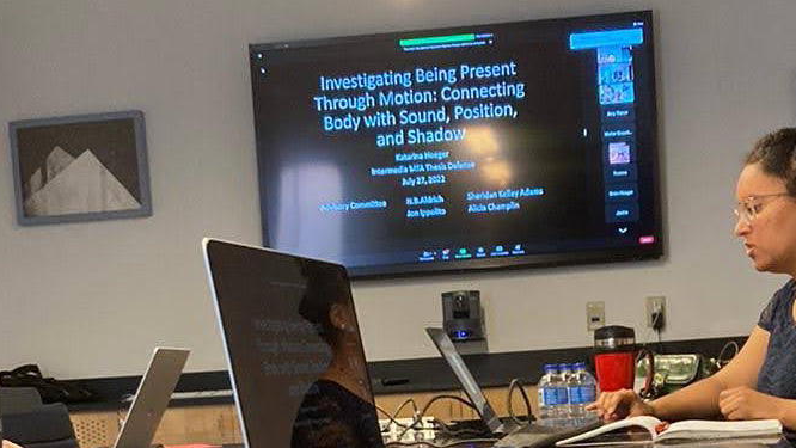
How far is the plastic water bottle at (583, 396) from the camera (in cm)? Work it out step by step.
Opposite edges: (581, 362), (581, 419)
Real span across the line of sight ~ 11.3 cm
Span in pixels = 419 - 362 = 57 px
Focal length ~ 1510 px
Distance from the camera = focal length * real span / span in pixels = 1510 * 11.3 / 57 = 299.4 cm
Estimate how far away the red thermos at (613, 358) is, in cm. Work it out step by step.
Opposite edges: (615, 324), (615, 391)
Real span across the line of sight ~ 13.2 cm
Span in pixels = 391 - 324 = 67 px
Distance from the camera = focal length * real span / span in pixels = 1510 * 13.2 / 67 = 297.5 cm
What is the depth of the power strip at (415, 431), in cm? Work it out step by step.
Opposite edges: (381, 432), (444, 429)
Real span across the line of sight ~ 11.7 cm
Span in pixels = sqrt((444 - 381)**2 + (432 - 429)**2) = 63 px
Distance from the camera = focal length * real span / span in pixels = 1510 * 11.7 / 63 = 280.4 cm
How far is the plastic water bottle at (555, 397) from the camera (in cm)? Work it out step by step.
Opposite edges: (551, 363), (553, 423)
Real span across the line of sight ~ 11.5 cm
Span in pixels = sqrt((553 - 551)**2 + (423 - 363)**2) = 60 px
Distance from the camera = focal length * real span / span in pixels = 1510 * 11.5 / 60 = 289.4 cm
